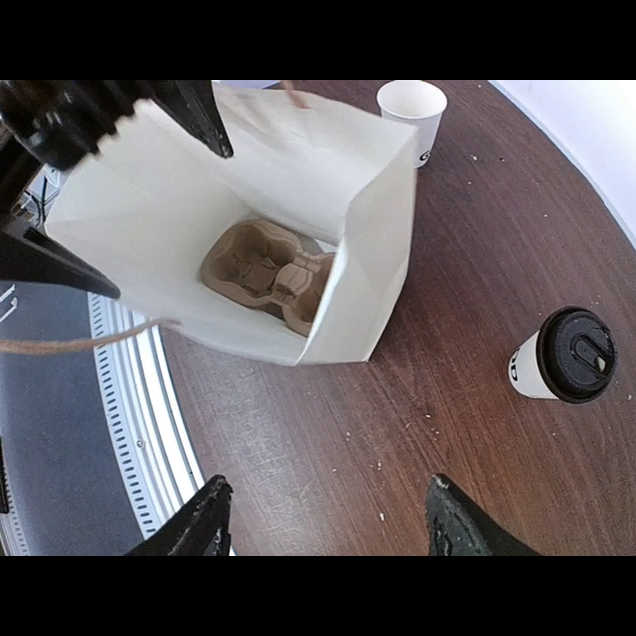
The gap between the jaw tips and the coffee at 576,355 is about 256 mm.
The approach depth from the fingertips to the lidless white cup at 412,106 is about 391 mm.
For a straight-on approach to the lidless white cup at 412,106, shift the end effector 115 mm right and 189 mm up.
